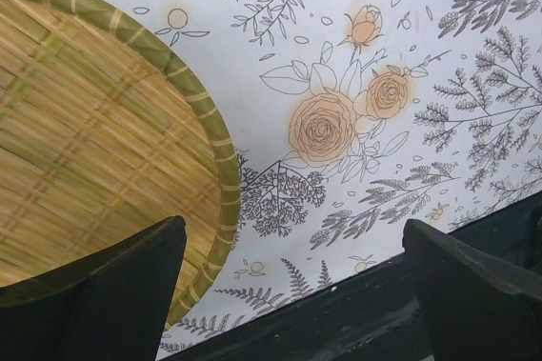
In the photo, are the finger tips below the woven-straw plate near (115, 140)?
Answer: yes
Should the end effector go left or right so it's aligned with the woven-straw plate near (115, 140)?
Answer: left
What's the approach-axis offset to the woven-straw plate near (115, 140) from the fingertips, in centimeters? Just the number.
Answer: 3.3
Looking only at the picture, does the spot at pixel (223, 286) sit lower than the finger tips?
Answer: yes
